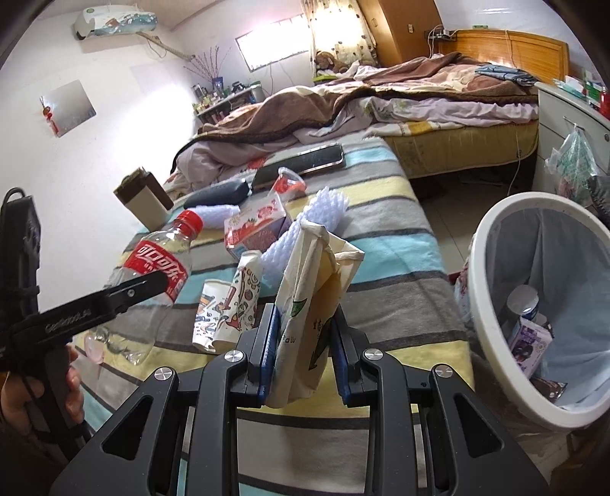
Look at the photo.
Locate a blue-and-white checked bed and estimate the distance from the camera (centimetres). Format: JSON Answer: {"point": null, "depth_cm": null}
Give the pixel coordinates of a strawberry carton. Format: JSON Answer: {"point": [255, 228]}
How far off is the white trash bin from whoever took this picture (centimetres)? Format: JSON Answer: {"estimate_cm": 14.0}
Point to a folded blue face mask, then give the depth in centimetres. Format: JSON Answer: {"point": null, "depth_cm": null}
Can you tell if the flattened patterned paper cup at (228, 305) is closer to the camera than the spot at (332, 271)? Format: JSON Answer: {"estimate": false}
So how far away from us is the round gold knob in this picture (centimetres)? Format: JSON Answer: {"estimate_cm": null}
